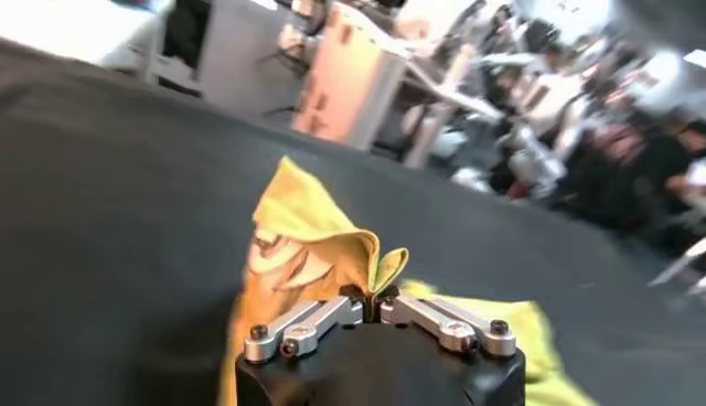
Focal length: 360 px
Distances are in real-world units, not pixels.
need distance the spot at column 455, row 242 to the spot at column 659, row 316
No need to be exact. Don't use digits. four hundred eighty-seven millimetres
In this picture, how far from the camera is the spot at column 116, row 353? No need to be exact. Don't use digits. two hundred sixty-three millimetres
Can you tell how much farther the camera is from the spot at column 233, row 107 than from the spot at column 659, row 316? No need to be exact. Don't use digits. one thousand six hundred sixty-one millimetres
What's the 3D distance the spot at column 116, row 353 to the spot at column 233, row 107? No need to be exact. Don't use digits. two thousand three hundred twenty-six millimetres
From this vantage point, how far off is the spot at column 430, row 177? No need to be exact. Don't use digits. seven hundred fifty-nine millimetres
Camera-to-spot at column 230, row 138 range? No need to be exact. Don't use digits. five hundred forty-five millimetres
